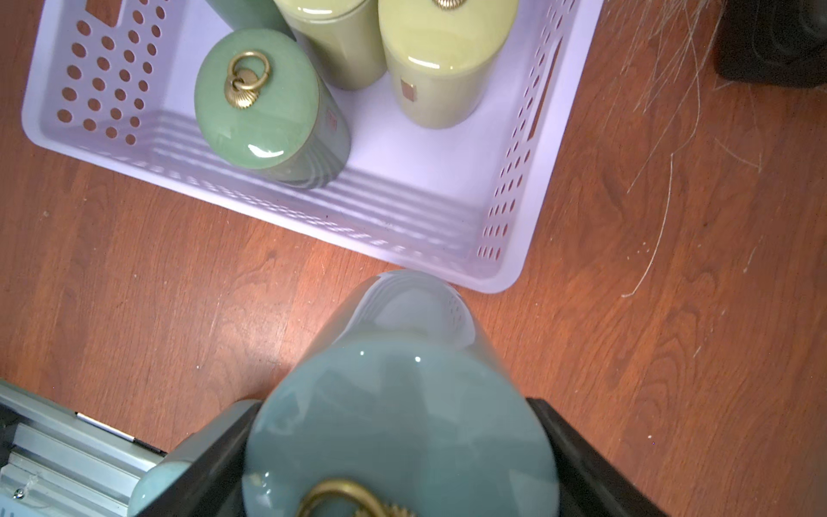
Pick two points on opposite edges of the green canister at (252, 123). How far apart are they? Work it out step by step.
Physical size ≈ 7.6 cm
Edges: (211, 148), (322, 81)
Size in the image = √((322 − 211)² + (148 − 81)²) = 130 px
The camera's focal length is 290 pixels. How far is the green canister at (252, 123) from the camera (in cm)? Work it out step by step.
Distance from the camera = focal length × physical size ÷ size in the image = 290 × 7.6 ÷ 130 = 17.0 cm
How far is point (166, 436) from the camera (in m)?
0.274
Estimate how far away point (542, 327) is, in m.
0.244
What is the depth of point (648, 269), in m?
0.235
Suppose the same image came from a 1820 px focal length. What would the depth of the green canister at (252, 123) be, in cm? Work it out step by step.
Distance from the camera = focal length × physical size ÷ size in the image = 1820 × 7.6 ÷ 130 = 106.4 cm
